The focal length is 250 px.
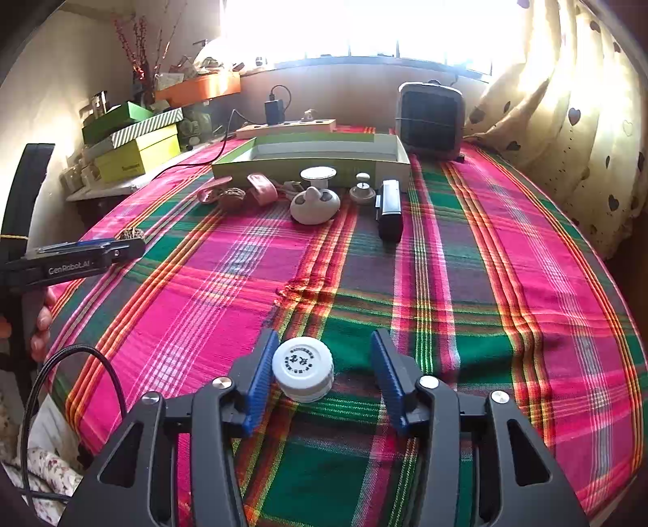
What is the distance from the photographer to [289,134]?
1.190 feet

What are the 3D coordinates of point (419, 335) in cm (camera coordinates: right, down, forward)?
(5.4, 3.5, 12.8)

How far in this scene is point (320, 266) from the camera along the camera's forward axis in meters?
0.175

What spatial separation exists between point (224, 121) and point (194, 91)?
0.167 meters

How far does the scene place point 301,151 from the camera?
379mm

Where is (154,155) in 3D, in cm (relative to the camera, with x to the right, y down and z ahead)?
(-41.9, -29.1, 46.9)

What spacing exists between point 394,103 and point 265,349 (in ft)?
2.382

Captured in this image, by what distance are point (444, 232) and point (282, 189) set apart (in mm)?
173

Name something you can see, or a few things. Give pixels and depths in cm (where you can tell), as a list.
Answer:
- knob (361, 190): 22.6 cm
- small heater (430, 118): 31.6 cm
- shallow green open box (316, 156)
- white gadget (314, 205): 21.0 cm
- small white capped bottle (303, 369): 9.7 cm

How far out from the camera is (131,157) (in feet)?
1.418

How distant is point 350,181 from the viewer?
0.259 meters

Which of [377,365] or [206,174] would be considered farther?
[206,174]

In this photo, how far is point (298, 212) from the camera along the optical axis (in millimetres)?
213

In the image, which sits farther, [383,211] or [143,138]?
[143,138]

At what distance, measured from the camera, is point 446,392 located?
68mm

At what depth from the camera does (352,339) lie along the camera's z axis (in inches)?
5.10

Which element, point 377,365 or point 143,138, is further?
point 143,138

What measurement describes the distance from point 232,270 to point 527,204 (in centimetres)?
37.3
